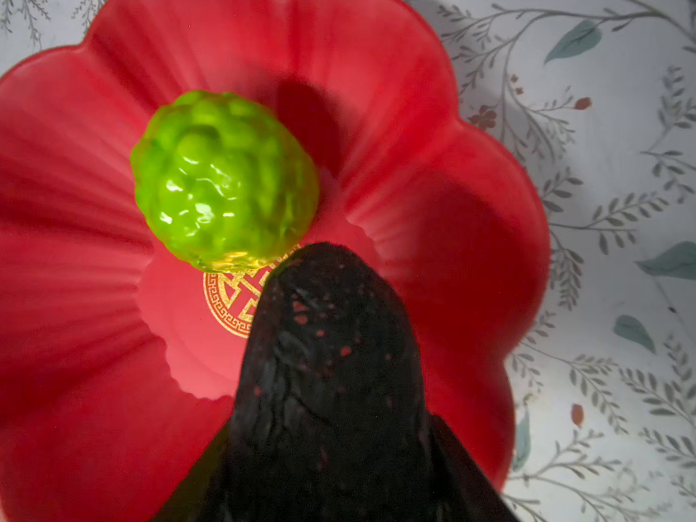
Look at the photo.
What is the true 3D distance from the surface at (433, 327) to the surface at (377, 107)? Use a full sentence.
Going straight from the surface at (433, 327) to the surface at (377, 107) covers 3.9 in.
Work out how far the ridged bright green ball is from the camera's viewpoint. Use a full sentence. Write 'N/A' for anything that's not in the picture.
From the lens, the ridged bright green ball is about 4.2 in away.
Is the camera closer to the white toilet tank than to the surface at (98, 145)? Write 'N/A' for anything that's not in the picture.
N/A
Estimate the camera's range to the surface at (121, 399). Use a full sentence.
The surface at (121, 399) has a depth from the camera of 6.3 in.
